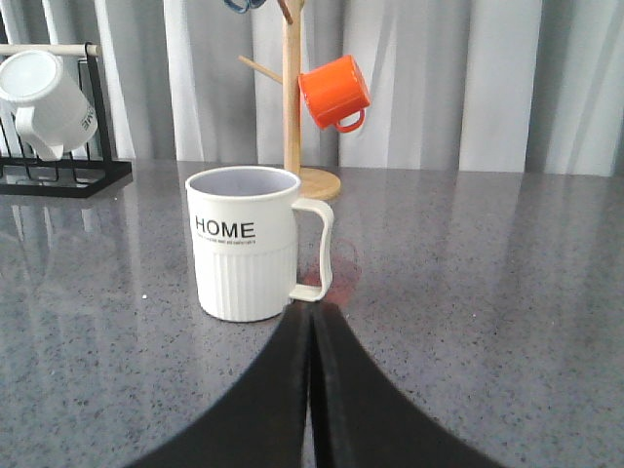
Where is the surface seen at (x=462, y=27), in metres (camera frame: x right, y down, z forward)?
(0.216, -0.274, 0.681)

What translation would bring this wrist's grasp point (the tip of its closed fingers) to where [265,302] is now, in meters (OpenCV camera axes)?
(-0.034, 0.026, 0.228)

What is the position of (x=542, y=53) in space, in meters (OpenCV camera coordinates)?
(0.323, -0.234, 0.670)

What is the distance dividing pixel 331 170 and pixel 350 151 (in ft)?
0.148

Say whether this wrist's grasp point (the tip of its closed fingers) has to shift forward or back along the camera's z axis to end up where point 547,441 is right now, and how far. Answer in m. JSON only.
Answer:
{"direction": "forward", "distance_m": 0.135}

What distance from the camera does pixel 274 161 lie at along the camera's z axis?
0.786 m

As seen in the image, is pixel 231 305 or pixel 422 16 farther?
pixel 422 16

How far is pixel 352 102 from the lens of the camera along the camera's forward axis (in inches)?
22.77

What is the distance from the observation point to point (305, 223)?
1.752 ft

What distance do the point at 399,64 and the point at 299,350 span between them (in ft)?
2.143

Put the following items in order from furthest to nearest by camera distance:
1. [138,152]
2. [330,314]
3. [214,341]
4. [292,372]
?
1. [138,152]
2. [214,341]
3. [330,314]
4. [292,372]

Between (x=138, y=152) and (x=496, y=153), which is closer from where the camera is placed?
(x=496, y=153)

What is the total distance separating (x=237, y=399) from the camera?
7.4cm

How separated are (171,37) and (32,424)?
1.973ft

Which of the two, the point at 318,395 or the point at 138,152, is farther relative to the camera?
the point at 138,152

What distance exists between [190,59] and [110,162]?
196 millimetres

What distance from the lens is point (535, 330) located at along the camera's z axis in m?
0.344

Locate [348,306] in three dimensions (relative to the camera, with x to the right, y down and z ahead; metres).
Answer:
(0.031, 0.065, 0.371)

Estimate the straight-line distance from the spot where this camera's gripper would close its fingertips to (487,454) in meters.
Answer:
0.176

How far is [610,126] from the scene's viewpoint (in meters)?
0.681

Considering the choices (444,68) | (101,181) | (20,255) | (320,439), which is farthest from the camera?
(444,68)

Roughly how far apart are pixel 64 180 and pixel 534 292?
595 millimetres

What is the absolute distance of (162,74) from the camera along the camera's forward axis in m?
0.777

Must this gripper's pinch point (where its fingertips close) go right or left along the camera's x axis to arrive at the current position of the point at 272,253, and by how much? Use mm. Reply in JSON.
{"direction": "left", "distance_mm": 28}

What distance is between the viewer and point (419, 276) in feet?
1.369

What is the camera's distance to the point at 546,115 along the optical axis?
699 millimetres

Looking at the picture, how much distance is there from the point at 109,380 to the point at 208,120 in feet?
1.792
